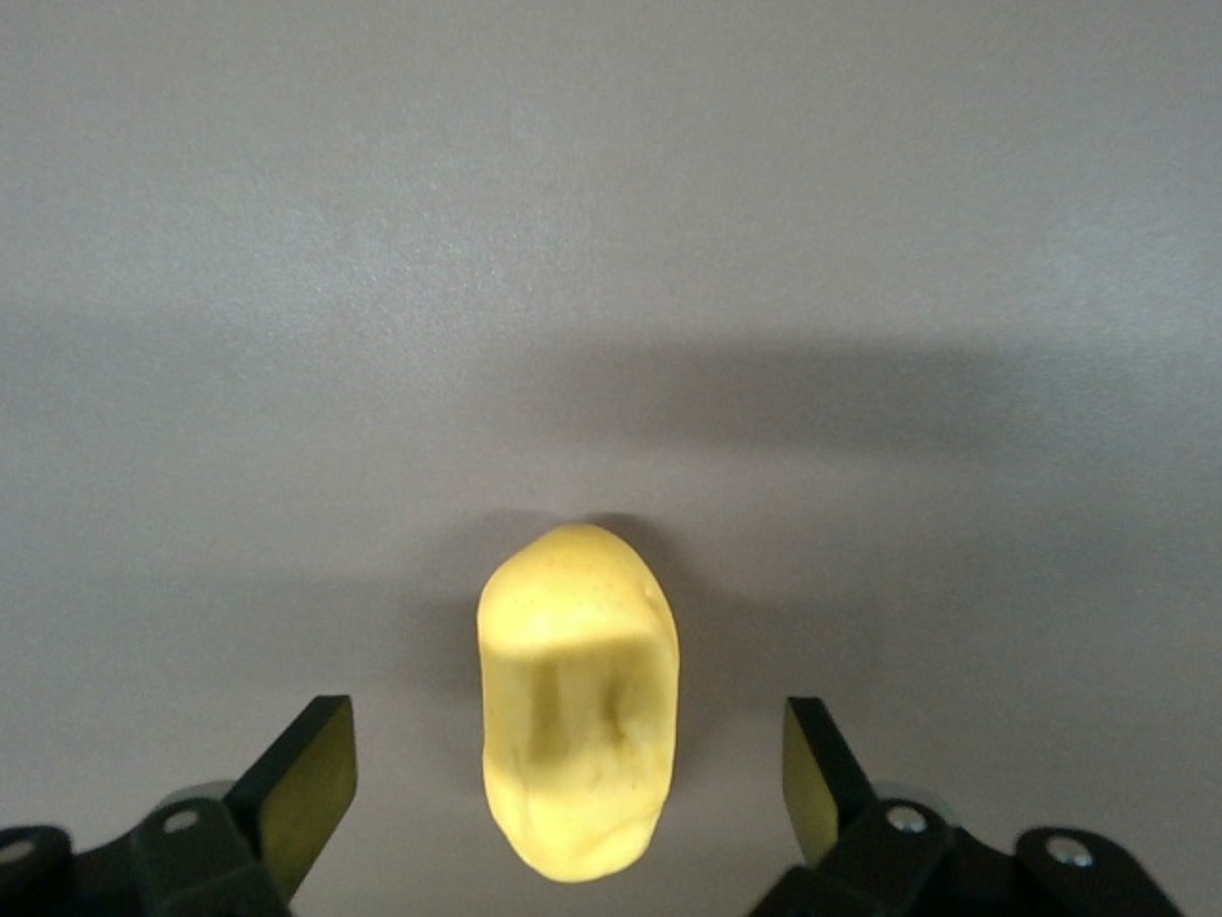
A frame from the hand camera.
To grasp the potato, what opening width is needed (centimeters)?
about 4.7 cm
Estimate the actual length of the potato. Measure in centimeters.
about 8.5 cm
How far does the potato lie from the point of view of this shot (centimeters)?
about 17.0 cm
